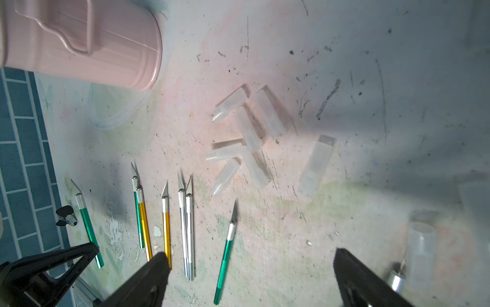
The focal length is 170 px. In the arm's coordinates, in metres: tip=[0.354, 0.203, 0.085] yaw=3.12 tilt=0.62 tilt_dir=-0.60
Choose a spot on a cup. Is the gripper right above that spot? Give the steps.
Cup: pixel (80, 45)
Where the gripper would land: (289, 208)
Error right in the image ~ -0.161 m
Error up in the image ~ 0.132 m
Image right, in the arm's axes = (cos(yaw), sin(yaw)) = (cos(3.12), sin(3.12)) = (-1.000, 0.022)
Image up, in the arm's axes = (-sin(yaw), cos(yaw)) = (-0.022, -1.000)
Move = error right * image right + error up * image up = -0.161 * (-1.000, 0.022) + 0.132 * (-0.022, -1.000) = (0.158, -0.136) m
New position = tip + move = (0.354, 0.203) + (0.158, -0.136) = (0.512, 0.067) m
Distance to move = sqrt(0.158**2 + (-0.136)**2) = 0.208 m
Lined up (within 0.02 m)? 0.208 >= 0.02, so no
